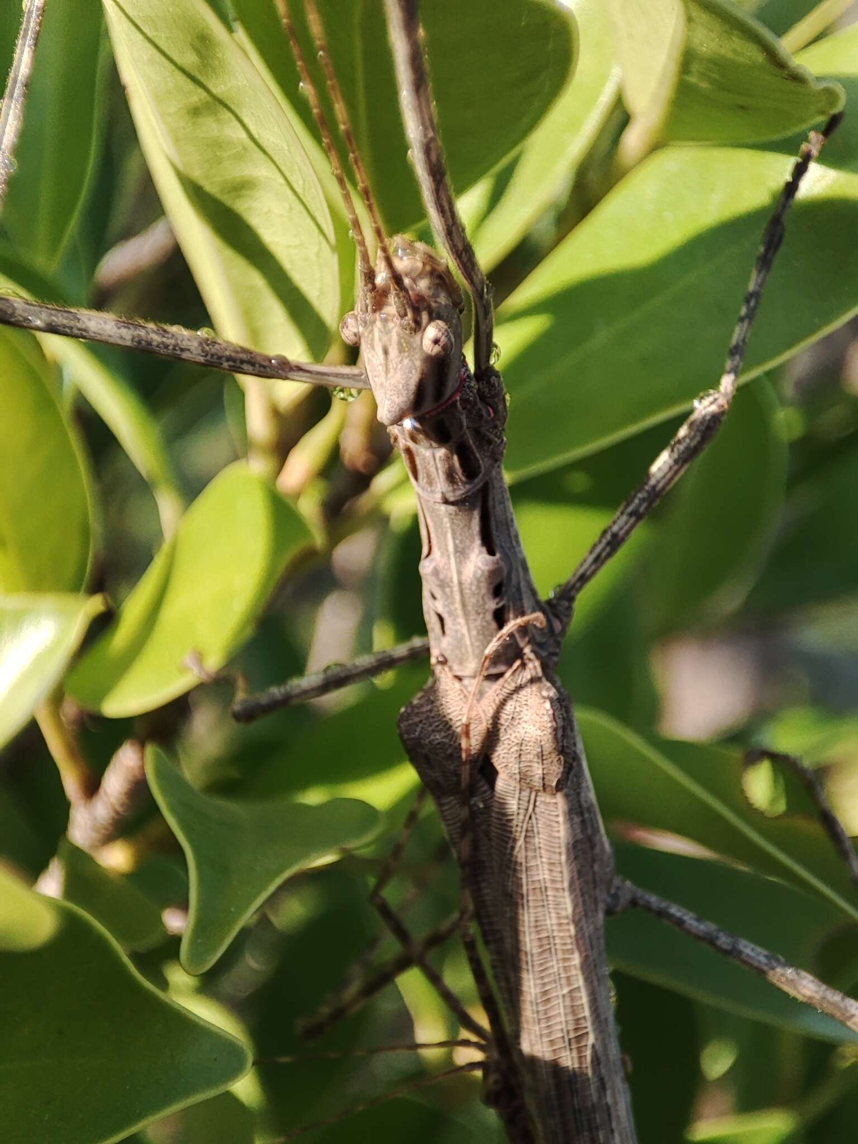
Q: Depth-wise, which is further back, the broad oval leaf seen at (192, 597) or the glossy green leaf seen at (721, 518)?
A: The glossy green leaf is the more distant one.
Q: Can you tell how far the plant stem seen at (65, 752) is from the camera? Answer in cm.
A: It's about 9.7 cm away.
Q: How far is it from the glossy green leaf seen at (721, 518) over to the broad oval leaf seen at (192, 597)? Answer in cm.
A: Around 4.7 cm.
